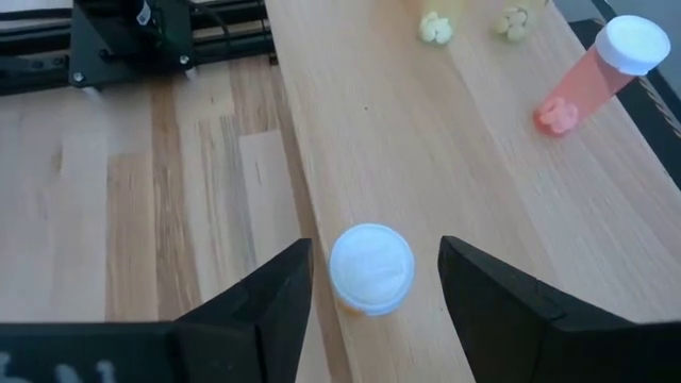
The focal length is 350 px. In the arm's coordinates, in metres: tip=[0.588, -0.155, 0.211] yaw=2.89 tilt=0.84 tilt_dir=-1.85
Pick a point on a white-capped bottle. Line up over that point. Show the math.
White-capped bottle: pixel (371, 269)
Where the gripper would land: (378, 251)
Gap right in the picture ≈ -0.003 m
Gap up in the picture ≈ -0.006 m
Picture right, in the arm's axes = (cos(yaw), sin(yaw)) = (cos(2.89), sin(2.89)) = (-0.969, 0.249)
Picture up, in the arm's axes = (-sin(yaw), cos(yaw)) = (-0.249, -0.969)
Move = gap right · picture right + gap up · picture up = -0.003 · (-0.969, 0.249) + (-0.006) · (-0.249, -0.969) = (0.004, 0.005) m
Goal = tip + move = (0.588, -0.155) + (0.004, 0.005) = (0.592, -0.150) m
Distance to move = √(0.004² + 0.005²) = 0.006 m
Lined up to begin with (within 0.02 m)? 0.006 < 0.02, so yes
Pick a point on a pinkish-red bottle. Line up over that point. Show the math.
Pinkish-red bottle: pixel (596, 73)
Where the gripper would land: (378, 251)
Gap right in the picture ≈ 0.104 m
Gap up in the picture ≈ 0.087 m
Picture right, in the arm's axes = (cos(yaw), sin(yaw)) = (cos(2.89), sin(2.89)) = (-0.969, 0.249)
Picture up, in the arm's axes = (-sin(yaw), cos(yaw)) = (-0.249, -0.969)
Move = gap right · picture right + gap up · picture up = 0.104 · (-0.969, 0.249) + 0.087 · (-0.249, -0.969) = (-0.122, -0.058) m
Goal = tip + move = (0.588, -0.155) + (-0.122, -0.058) = (0.466, -0.213) m
Distance to move = √((-0.122)² + (-0.058)²) = 0.135 m
Lined up to begin with (within 0.02 m)? 0.135 ≥ 0.02, so no
